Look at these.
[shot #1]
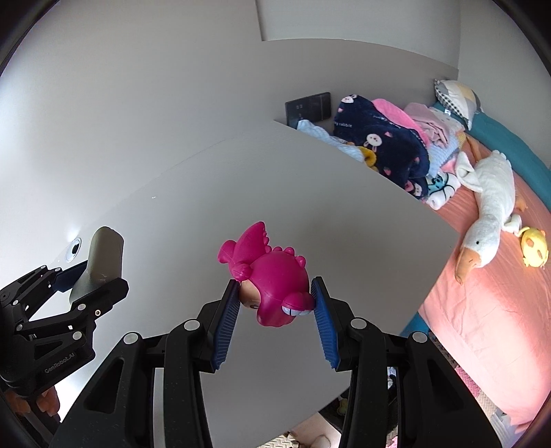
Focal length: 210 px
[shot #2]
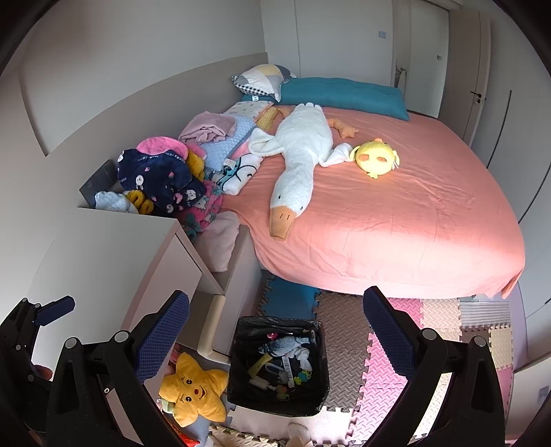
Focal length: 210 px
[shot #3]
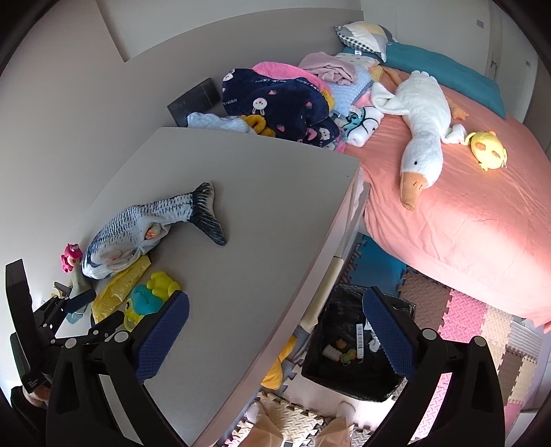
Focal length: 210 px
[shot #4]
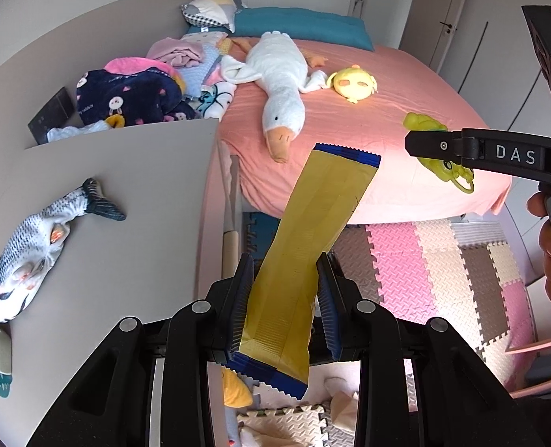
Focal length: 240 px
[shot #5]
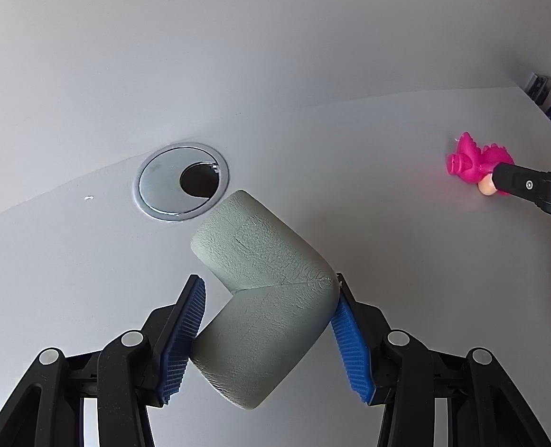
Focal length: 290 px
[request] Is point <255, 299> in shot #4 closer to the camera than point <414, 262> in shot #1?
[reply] Yes.
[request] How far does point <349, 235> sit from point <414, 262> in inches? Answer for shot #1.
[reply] 4 inches.
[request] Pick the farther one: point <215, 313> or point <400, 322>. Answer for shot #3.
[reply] Point <215, 313>.
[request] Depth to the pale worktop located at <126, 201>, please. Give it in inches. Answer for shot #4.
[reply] 10 inches.
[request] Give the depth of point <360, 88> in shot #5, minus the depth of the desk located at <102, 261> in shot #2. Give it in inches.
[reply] -3 inches.
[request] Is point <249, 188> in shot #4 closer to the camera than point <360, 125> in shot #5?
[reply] No.
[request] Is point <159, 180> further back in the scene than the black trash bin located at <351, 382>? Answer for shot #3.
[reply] No.
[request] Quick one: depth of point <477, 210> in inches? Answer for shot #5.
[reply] 8 inches.
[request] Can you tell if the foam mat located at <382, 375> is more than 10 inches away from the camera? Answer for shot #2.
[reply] Yes.
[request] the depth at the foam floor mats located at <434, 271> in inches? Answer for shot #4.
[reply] 40 inches.
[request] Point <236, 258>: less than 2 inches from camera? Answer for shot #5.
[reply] No.
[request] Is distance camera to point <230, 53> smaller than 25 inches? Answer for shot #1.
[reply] Yes.
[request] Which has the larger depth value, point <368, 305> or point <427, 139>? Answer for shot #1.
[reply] Point <427, 139>.
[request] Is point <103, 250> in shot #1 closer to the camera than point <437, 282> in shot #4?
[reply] Yes.
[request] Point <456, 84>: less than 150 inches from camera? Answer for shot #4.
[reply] Yes.
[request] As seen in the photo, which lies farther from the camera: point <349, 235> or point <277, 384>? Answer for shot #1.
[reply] Point <349, 235>.
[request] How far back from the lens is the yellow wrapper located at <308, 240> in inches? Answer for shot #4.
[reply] 5 inches.
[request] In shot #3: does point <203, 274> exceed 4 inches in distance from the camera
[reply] Yes.
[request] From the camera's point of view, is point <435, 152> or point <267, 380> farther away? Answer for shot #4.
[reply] Point <435, 152>.
